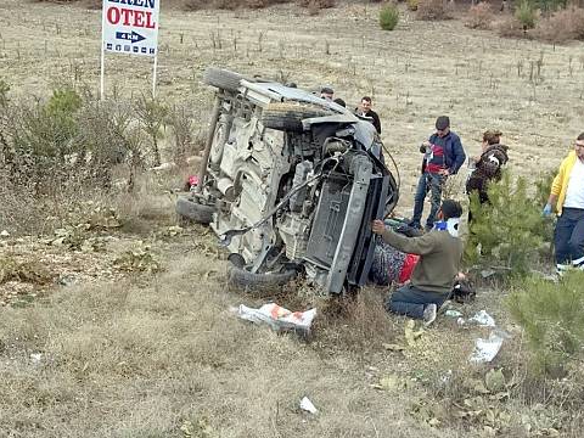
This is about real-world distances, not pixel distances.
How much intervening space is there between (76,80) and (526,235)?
12.1 metres

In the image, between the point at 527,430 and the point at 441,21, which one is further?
the point at 441,21

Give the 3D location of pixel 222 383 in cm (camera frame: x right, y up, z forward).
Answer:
(-45, -107, 469)

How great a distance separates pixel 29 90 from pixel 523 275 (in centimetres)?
1283

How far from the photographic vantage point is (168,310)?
18.9 feet

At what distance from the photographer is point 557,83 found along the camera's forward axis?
1925cm

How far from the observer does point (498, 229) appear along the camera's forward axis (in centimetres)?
663

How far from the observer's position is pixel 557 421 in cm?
425

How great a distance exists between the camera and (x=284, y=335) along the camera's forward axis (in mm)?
5375

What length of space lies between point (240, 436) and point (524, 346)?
2.14 meters

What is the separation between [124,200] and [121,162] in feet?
4.40

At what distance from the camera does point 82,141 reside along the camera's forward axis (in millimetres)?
9095

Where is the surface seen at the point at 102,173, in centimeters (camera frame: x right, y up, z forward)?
(-240, 58, 921)

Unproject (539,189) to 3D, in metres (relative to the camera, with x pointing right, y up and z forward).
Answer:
(2.54, 0.31, 7.30)

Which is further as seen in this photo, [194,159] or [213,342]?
[194,159]

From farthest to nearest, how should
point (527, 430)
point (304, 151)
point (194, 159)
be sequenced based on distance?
point (194, 159), point (304, 151), point (527, 430)

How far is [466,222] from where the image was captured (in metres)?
8.26

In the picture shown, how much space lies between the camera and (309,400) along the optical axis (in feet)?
15.0

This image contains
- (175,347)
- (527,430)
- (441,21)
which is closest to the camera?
(527,430)

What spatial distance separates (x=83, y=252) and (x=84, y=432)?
3242 millimetres

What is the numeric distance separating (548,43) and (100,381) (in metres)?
15.7

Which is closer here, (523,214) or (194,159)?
(523,214)

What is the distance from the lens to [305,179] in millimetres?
5933
